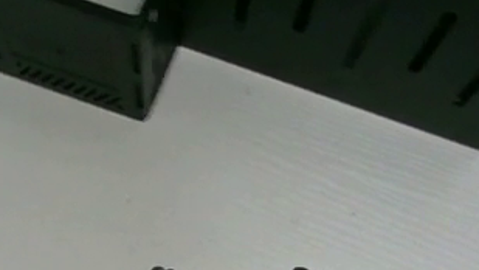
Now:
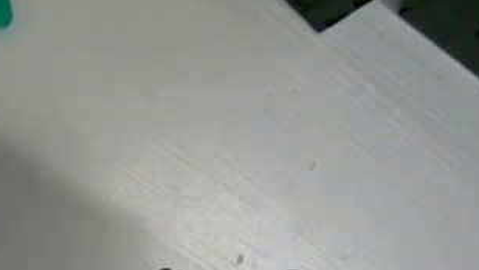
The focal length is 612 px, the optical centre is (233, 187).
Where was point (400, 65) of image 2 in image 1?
[196, 88]
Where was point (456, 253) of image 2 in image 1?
[307, 254]
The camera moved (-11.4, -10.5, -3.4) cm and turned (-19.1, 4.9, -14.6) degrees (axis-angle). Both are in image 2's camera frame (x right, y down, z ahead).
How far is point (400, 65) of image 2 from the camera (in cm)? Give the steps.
In image 1: (196, 88)
Lens distortion: small
With the camera's turn undone = (196, 88) rotated by (19.1, -4.9, 14.6) degrees = (193, -156)
Shift in y = -156 − 65 = -221 px
Pixels from centre = -156 − 187 = -343 px
Depth = (focal length × move down − pixels from centre × move ahead) / shift = (612 × (-10.5) − (-343) × (-3.4)) / (-221) = (-6426 − 1166.2) / (-221) = -7592.2 / (-221) = 34.4 cm
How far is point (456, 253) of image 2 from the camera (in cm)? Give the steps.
In image 1: (307, 254)
Lens distortion: small
With the camera's turn undone = (307, 254) rotated by (19.1, -4.9, 14.6) degrees = (262, 60)
Shift in x = 262 − 456 = -194 px
Pixels from centre = 262 − 233 = 29 px
Depth = (focal length × move right − pixels from centre × move ahead) / shift = (612 × (-11.4) − 29 × (-3.4)) / (-194) = (-6976.8 − (-98.6)) / (-194) = -6878.2 / (-194) = 35.5 cm
